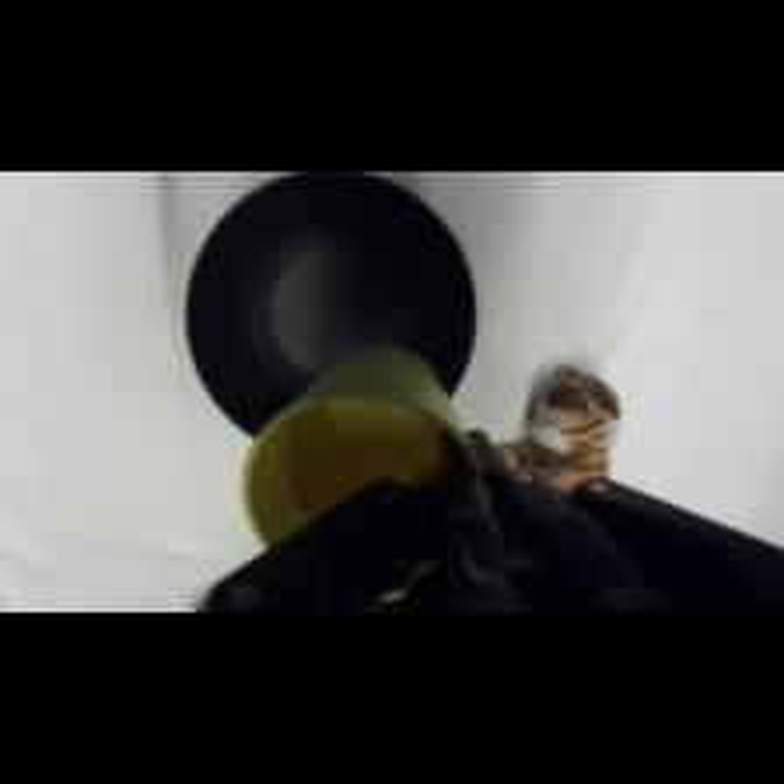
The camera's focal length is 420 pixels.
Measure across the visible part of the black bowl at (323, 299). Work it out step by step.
True size ≈ 17.0 cm
Edge pixels: (188, 322), (468, 262)
Size in pixels = √((468 − 188)² + (322 − 262)²) = 286 px
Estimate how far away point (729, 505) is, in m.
0.413
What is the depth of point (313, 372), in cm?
32.2
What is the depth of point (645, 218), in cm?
32.1
